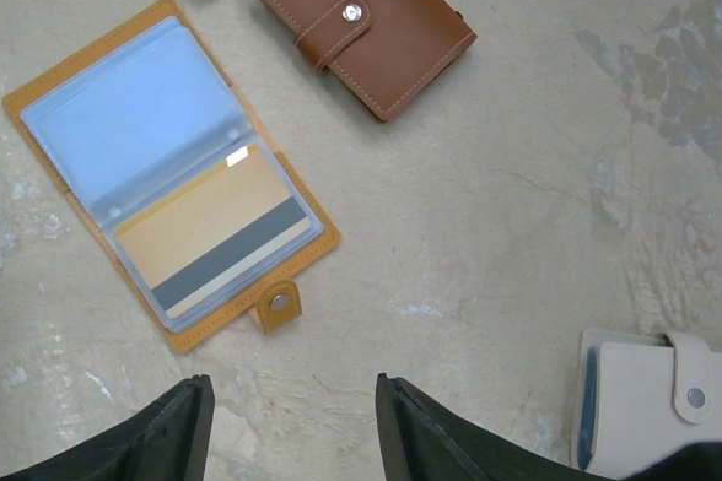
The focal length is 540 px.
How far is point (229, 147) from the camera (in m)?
0.274
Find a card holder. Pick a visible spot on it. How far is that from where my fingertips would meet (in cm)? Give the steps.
Where the fingertips would meet: at (293, 399), depth ≈ 14.6 cm
Card holder: at (160, 156), depth ≈ 26.8 cm
Forward = object depth − fingertip depth = 26.8 − 14.6 = 12.2 cm
Right of the fingertips ≈ -6.9 cm
Down from the fingertips ≈ -9.2 cm
Distance = √(forward² + right² + down²) = √(12.2² + (-6.9)² + (-9.2)²) = 16.8 cm
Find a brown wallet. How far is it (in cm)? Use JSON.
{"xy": [381, 31], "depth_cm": 27.5}
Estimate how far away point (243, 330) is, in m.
0.276
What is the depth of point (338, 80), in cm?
29.3
